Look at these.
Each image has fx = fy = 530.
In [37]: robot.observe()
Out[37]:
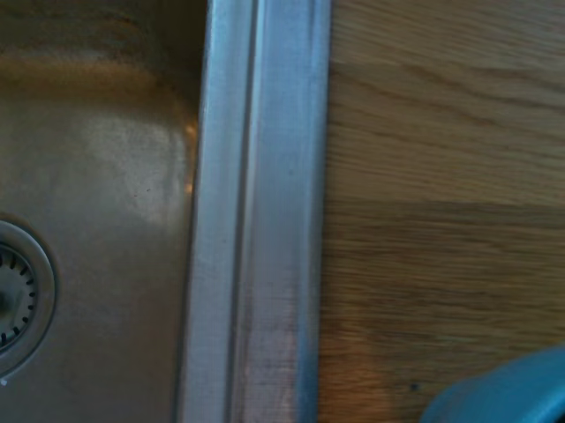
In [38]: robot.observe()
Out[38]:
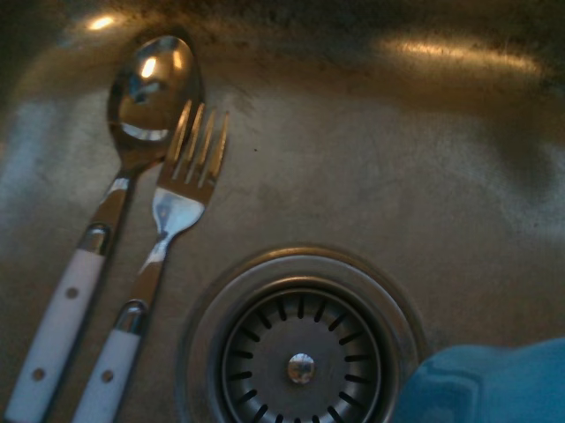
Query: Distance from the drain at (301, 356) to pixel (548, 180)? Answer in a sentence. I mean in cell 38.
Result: That's roughly 163 mm.
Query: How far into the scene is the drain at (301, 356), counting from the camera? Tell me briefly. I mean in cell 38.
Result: Maybe 268 mm.
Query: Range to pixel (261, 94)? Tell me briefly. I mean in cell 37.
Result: 187 mm from the camera.
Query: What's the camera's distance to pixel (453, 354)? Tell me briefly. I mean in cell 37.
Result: Close to 178 mm.
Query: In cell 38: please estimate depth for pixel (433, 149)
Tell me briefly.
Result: 291 mm or so.
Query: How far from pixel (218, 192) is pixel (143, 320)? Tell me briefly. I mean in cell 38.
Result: Around 75 mm.
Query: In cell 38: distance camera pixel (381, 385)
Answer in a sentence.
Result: That's 265 mm.
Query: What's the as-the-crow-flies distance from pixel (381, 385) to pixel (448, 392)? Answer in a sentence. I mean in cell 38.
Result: It's about 32 mm.
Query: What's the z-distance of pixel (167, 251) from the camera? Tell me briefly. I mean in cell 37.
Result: Estimated at 367 mm.
